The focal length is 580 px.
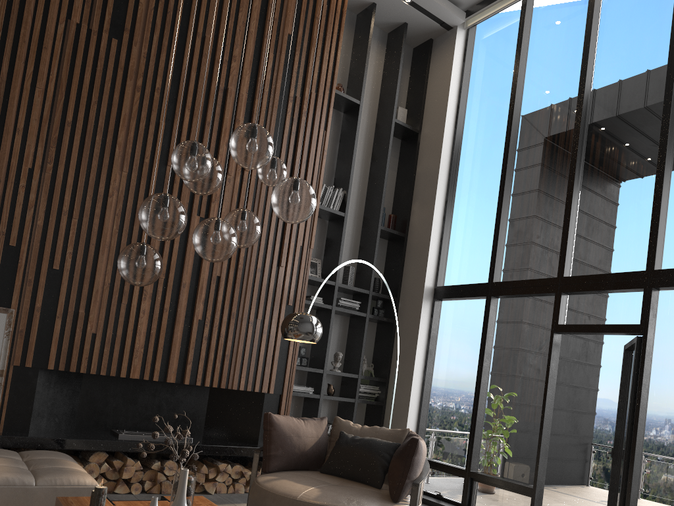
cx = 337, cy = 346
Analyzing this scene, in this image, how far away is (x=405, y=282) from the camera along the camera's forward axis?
7190mm

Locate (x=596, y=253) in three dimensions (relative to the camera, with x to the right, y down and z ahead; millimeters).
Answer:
(2445, -876, 5439)

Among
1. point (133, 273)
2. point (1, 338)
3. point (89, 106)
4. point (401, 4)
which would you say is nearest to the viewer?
point (133, 273)

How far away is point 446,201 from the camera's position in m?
7.04

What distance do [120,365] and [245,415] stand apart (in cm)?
143

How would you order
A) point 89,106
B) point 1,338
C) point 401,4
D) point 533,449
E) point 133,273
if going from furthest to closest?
point 401,4 → point 533,449 → point 89,106 → point 1,338 → point 133,273

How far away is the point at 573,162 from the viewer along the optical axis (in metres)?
5.66

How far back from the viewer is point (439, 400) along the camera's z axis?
681cm

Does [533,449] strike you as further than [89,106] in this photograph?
Yes

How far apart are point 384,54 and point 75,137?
4272 mm

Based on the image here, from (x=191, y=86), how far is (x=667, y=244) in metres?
4.51

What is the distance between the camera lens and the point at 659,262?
16.1 ft

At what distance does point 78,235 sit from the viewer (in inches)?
194

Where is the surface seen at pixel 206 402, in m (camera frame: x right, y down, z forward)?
(-1.39, 0.59, 6.13)

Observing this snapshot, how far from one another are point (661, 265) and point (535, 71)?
2796 millimetres

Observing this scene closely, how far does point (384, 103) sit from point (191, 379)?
429 cm

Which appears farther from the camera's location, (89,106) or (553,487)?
(553,487)

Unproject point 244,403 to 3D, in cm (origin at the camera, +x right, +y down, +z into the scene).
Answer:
(-97, 60, 607)

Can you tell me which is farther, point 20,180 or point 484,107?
point 484,107

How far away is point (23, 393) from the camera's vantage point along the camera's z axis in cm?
475

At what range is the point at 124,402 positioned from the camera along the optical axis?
5.64 m

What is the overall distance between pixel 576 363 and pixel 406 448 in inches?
256

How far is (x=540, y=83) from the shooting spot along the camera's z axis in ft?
20.6
